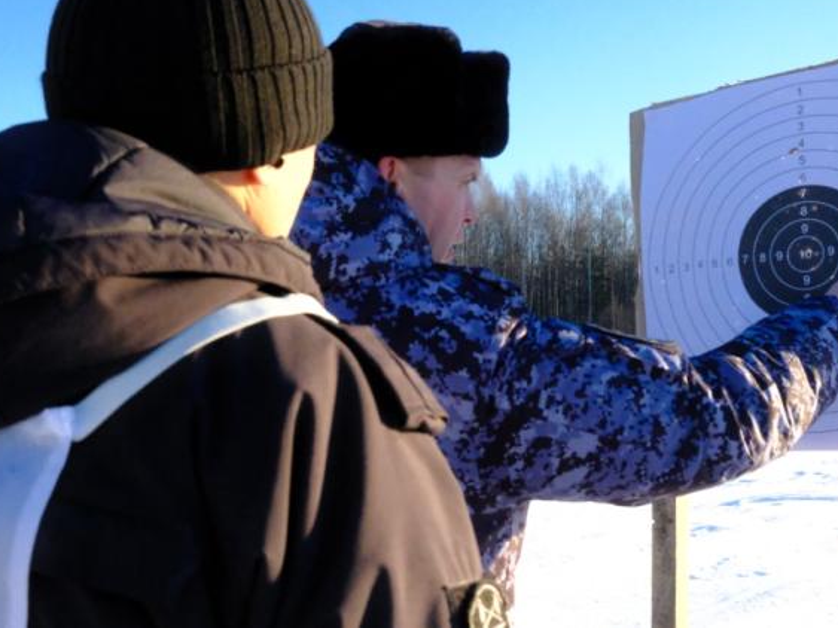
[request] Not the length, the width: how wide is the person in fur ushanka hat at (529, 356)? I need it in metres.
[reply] 0.47 meters
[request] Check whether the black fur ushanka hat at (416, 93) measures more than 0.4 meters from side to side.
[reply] no
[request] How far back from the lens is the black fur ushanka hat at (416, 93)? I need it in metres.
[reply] 2.10 meters
